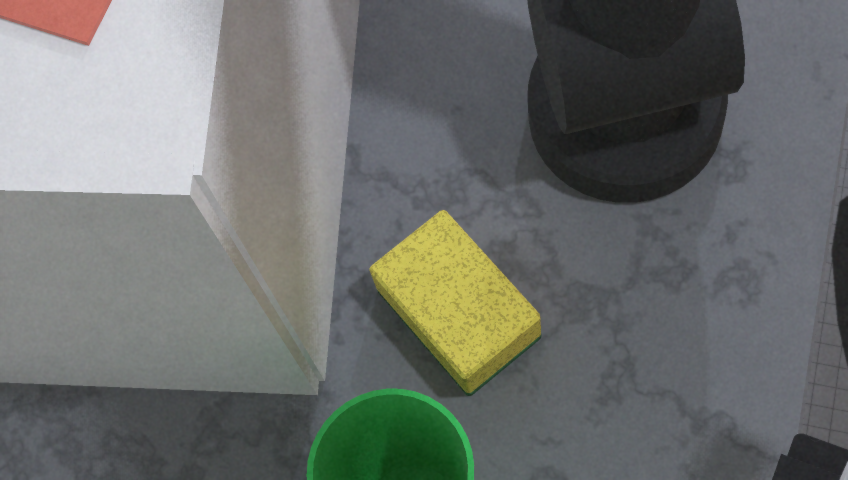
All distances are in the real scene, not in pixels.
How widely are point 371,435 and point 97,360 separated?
0.159m

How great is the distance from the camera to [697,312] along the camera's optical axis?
0.831m

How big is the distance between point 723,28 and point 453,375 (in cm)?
24.0

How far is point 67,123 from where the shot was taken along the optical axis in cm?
56.9

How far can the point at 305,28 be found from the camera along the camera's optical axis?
75.0cm

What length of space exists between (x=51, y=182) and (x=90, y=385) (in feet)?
1.019

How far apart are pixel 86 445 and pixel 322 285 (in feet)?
0.543

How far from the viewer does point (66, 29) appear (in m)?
0.581

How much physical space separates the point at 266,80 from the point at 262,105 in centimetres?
1.4

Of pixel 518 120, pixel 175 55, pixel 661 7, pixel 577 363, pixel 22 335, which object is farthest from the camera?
pixel 518 120

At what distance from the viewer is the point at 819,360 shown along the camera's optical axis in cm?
176.6

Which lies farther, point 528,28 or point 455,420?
point 528,28

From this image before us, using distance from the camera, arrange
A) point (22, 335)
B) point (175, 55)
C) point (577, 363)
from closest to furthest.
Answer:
1. point (175, 55)
2. point (22, 335)
3. point (577, 363)

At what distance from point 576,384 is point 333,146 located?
0.639 ft

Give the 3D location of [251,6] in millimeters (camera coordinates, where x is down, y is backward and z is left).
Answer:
(-101, -630, 74)

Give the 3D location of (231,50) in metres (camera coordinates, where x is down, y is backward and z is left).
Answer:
(-0.078, -0.597, 0.079)

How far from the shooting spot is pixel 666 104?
77.1 centimetres

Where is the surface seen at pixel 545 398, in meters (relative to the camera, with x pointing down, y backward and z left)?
(0.089, -0.821, -0.068)

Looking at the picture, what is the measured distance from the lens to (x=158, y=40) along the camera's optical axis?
1.898 ft

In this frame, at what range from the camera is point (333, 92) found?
838mm

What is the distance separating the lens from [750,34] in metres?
0.889

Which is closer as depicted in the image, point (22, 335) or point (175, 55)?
point (175, 55)

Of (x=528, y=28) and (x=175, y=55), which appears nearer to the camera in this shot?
(x=175, y=55)
